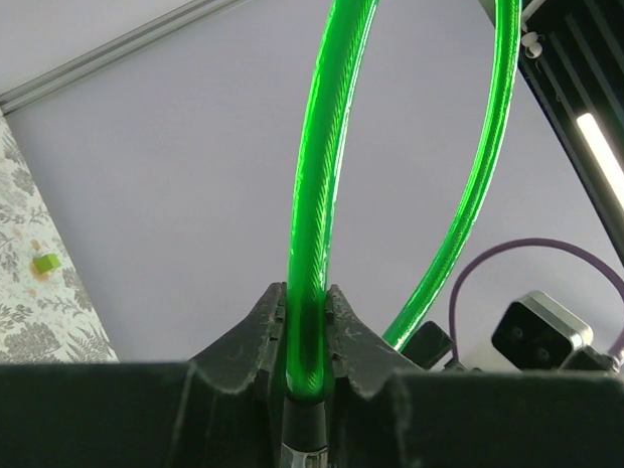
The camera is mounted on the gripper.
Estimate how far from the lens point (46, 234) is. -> 769 mm
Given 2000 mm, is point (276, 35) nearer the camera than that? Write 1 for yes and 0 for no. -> 1
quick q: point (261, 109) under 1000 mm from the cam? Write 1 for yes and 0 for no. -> 1
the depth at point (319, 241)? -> 114 mm
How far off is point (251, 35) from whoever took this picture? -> 869 mm
